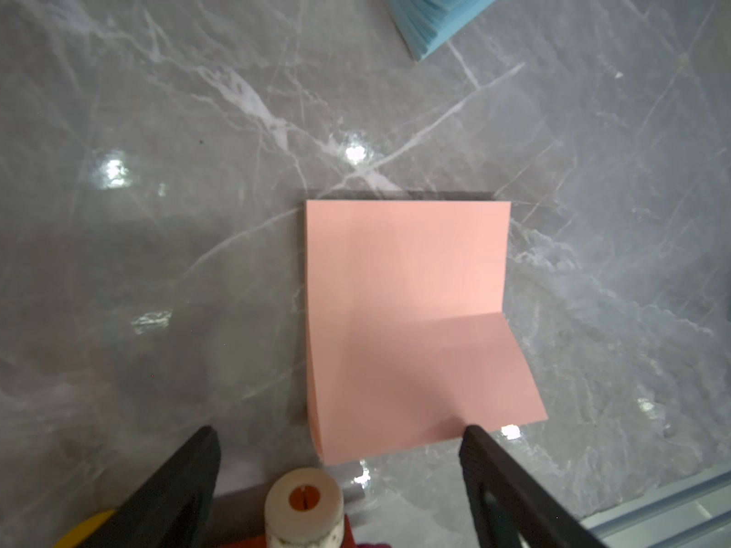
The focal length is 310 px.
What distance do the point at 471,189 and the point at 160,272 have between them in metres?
0.11

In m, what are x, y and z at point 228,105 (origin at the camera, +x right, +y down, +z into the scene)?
(-0.042, -0.048, 0.090)

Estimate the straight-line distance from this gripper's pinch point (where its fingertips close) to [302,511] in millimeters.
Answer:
29

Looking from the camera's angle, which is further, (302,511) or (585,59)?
(585,59)

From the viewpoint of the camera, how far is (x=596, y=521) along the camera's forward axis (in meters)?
0.18

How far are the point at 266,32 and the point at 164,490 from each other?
0.12 m

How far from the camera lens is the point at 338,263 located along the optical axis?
102 millimetres

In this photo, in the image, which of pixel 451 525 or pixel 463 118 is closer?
pixel 463 118

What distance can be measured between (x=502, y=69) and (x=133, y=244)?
139mm

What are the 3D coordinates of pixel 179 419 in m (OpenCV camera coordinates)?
(-0.064, 0.047, 0.101)

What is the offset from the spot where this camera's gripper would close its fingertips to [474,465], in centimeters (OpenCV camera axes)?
(4.0, 0.5, 0.1)

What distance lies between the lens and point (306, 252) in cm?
10.0

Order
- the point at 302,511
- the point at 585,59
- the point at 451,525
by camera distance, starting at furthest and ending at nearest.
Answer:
the point at 451,525 → the point at 585,59 → the point at 302,511

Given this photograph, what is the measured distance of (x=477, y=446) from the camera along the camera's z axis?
0.09m

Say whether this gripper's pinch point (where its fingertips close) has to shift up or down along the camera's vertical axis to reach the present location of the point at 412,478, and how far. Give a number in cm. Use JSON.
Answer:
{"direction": "down", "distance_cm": 3.4}

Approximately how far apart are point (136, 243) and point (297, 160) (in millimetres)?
55

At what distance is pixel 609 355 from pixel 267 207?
171 millimetres

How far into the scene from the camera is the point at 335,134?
10.1 cm

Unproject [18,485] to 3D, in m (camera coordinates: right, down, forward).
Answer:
(-0.110, 0.063, 0.089)

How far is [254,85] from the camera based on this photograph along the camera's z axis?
91 millimetres

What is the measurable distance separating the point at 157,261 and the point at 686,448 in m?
0.28

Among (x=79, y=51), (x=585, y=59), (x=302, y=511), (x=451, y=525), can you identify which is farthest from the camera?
(x=451, y=525)

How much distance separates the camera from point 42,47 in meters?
0.07

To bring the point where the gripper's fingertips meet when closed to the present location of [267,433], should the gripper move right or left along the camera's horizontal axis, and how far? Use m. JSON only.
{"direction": "left", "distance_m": 0.029}

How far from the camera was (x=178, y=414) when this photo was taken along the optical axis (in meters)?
0.10

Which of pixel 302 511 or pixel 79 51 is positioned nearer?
pixel 79 51

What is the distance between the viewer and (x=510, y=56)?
116 millimetres
